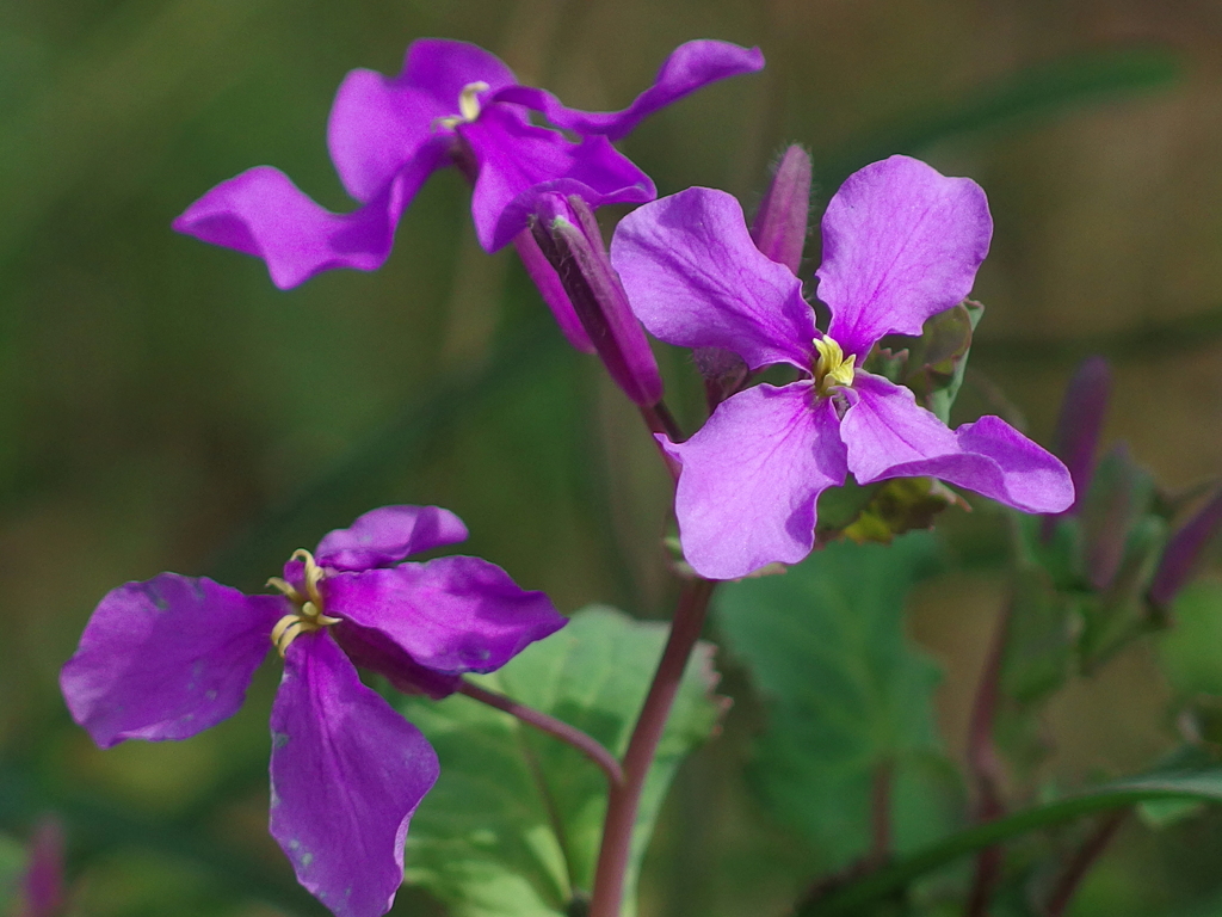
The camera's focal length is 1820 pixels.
- Report the depth value at the spot at (1150, 566).
1: 6.2 centimetres
2: 13.4 centimetres
- 2
- In this picture, how far from the camera is the veined purple petal near (303, 220)?
1: 7.1 centimetres
2: 39.3 centimetres
3: 22.3 centimetres
4: 12.6 centimetres
- 4
- Hey, which is nearer the camera, the spot at (722, 530) or the purple flower near (438, 137)?
1: the purple flower near (438, 137)
2: the spot at (722, 530)
- 2
- What distance separates the flower bud near (598, 295) from the camera?
1: 5.9 centimetres
2: 11.3 centimetres
- 2
- Work out whether the spot at (981, 745) or the spot at (751, 545) is the more distant one.
1: the spot at (981, 745)
2: the spot at (751, 545)
- 1
- Can you measure the flower bud near (598, 295) to the veined purple petal near (303, 220)?
1: 2.5 centimetres
2: 4.7 centimetres
- 1
- What's the length of the vector from the spot at (981, 745) to the purple flower near (438, 137)?
1: 6.3 centimetres
2: 13.9 centimetres
- 1
